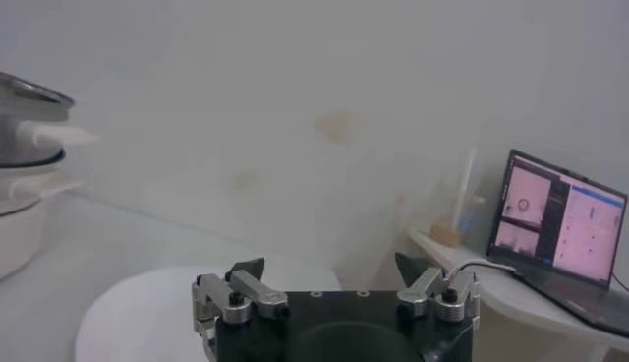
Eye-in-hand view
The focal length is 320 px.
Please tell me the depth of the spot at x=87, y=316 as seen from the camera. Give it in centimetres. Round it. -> It's about 34 centimetres away.
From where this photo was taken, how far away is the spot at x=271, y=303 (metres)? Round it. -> Close to 0.15 metres.
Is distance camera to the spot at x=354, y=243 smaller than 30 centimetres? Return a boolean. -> False
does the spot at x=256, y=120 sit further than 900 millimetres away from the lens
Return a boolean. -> False
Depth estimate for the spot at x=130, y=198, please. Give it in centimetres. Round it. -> Estimated at 70 centimetres.
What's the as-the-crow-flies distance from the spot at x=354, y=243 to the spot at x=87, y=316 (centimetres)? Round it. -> Best guess: 55 centimetres.
